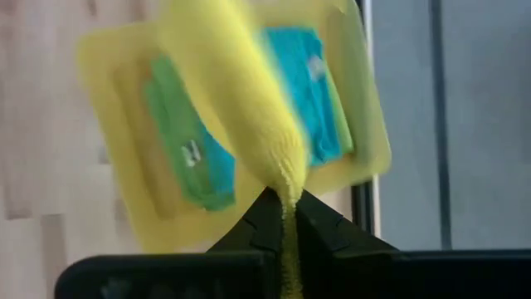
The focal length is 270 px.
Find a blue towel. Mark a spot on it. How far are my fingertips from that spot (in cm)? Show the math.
Where the fingertips would meet: pixel (290, 194), depth ≈ 10.9 cm
Blue towel: pixel (295, 44), depth ≈ 29.6 cm
Forward = object depth - fingertip depth = 29.6 - 10.9 = 18.7 cm
Right of the fingertips ≈ 2.4 cm
Down from the fingertips ≈ -13.3 cm
Total distance = sqrt(forward^2 + right^2 + down^2) = sqrt(18.7^2 + 2.4^2 + (-13.3)^2) = 23.1 cm
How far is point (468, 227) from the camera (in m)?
1.594
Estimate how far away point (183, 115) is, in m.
0.275
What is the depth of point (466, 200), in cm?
159.1
